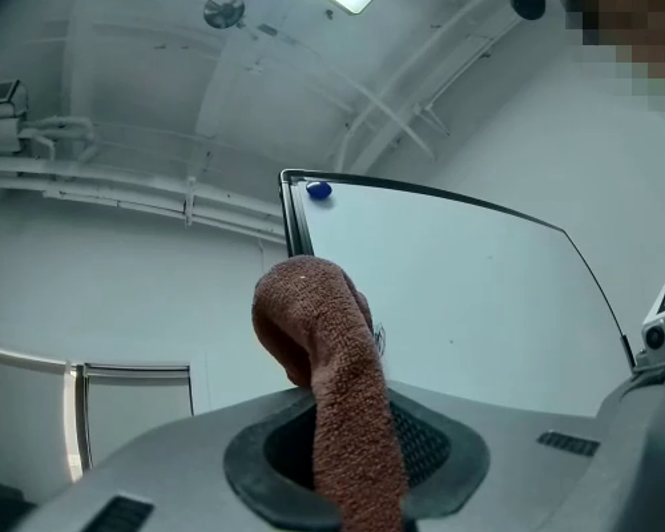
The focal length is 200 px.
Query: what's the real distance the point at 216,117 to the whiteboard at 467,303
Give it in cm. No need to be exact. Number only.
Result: 216
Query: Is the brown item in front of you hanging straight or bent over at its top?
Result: Bent over at its top
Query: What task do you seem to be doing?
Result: Handling a brown cloth, perhaps for wiping
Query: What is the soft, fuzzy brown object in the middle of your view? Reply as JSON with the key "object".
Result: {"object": "cloth"}
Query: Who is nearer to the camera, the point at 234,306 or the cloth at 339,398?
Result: cloth at 339,398
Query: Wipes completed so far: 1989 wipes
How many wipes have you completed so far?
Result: 1989 wipes
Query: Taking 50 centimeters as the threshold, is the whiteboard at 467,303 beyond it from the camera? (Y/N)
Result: N
